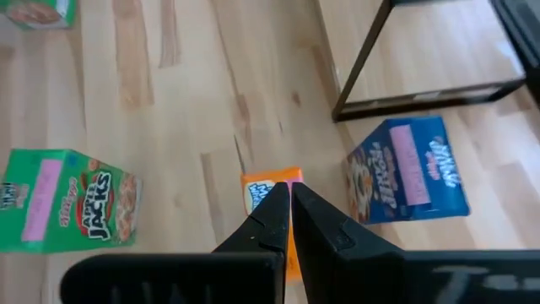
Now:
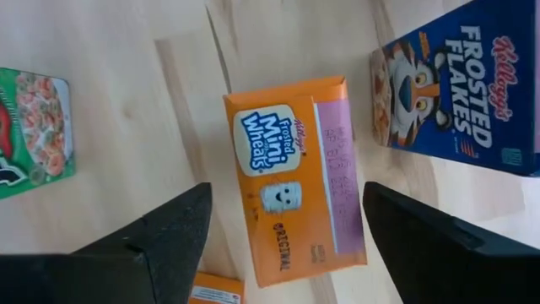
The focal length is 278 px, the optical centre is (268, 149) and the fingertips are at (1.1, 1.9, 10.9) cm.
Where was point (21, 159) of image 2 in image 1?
[111, 224]
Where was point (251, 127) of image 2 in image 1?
[253, 190]
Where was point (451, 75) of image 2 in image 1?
[375, 169]
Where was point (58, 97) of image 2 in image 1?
[136, 189]
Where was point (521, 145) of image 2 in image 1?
[404, 203]
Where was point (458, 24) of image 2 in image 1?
[371, 141]
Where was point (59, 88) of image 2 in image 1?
[138, 183]
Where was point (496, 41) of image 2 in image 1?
[385, 149]
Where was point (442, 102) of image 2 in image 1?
[375, 186]
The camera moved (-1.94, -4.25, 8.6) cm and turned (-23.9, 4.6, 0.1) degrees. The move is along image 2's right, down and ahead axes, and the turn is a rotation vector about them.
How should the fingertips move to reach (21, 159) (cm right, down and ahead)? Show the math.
Same point in image 1: (111, 224)
Lens distortion: small
Corrected for the turn = (111, 224) rotated by (23.9, -4.6, -0.1) degrees = (84, 107)
Disparity in x = 84 - 21 = 63 px
Pixels from centre = 84 - 268 = -184 px
Depth = (focal length · move right - pixels from centre · move ahead) / disparity = (278 · (-1.94) - (-184) · 8.6) / 63 = (-539.32 - (-1582.4)) / 63 = 1043.08 / 63 = 16.6 cm
Right of the camera ≈ -15.0 cm
Down from the camera ≈ 0.6 cm
Offset = (right, down, depth) - fingertips = (-15.0, 0.6, 16.6) - (1.1, 1.9, 10.9) = (-16.1, -1.3, 5.7) cm
Between the fingers? no
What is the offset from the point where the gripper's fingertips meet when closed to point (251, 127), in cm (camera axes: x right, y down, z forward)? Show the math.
Same point in image 1: (253, 190)
Lens distortion: small
Corrected for the turn = (253, 190) rotated by (23.9, -4.6, -0.1) degrees = (229, 72)
Disparity in y = 72 - 127 = -55 px
Pixels from centre = 72 - 149 = -77 px
Depth = (focal length · move down - pixels from centre · move ahead) / disparity = (278 · (-4.25) - (-77) · 8.6) / (-55) = (-1181.5 - (-662.2)) / (-55) = -519.3 / (-55) = 9.4 cm
Right of the camera = (x - centre x) · depth / focal length = (251 - 268) · 9.4 / 278 = -0.6 cm
Down from the camera = (y - centre y) · depth / focal length = (127 - 149) · 9.4 / 278 = -0.7 cm
Offset = (right, down, depth) - fingertips = (-0.6, -0.7, 9.4) - (1.1, 1.9, 10.9) = (-1.7, -2.6, -1.5) cm
Between the fingers? no
